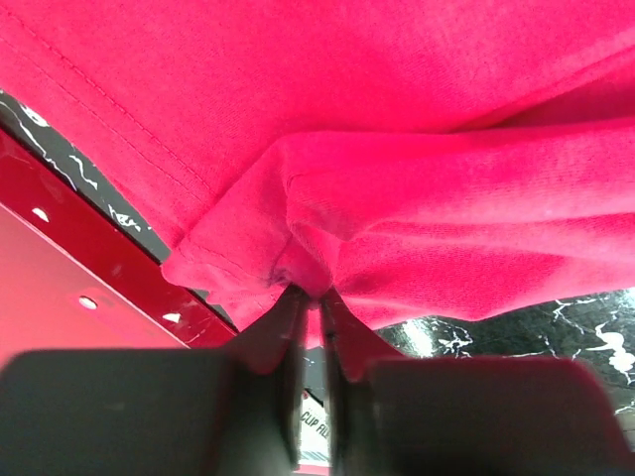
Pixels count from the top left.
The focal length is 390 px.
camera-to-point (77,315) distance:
180 millimetres
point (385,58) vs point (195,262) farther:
point (195,262)
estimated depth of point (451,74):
90 millimetres
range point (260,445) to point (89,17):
105 millimetres
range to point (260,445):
64 millimetres
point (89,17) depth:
94 millimetres
